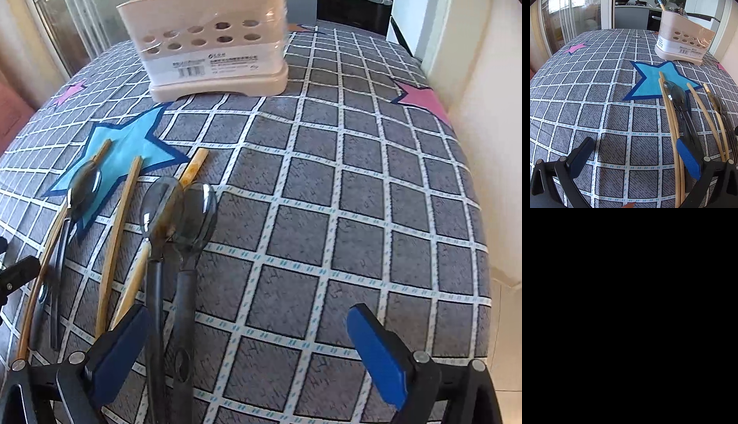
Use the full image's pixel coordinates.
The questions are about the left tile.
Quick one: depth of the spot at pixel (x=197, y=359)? Maybe 108 mm.
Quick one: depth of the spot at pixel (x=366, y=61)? Maybe 288 mm.
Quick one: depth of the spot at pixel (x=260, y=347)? Maybe 112 mm.
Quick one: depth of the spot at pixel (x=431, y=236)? Maybe 140 mm.
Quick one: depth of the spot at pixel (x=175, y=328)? Maybe 117 mm.
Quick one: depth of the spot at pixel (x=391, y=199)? Maybe 157 mm.
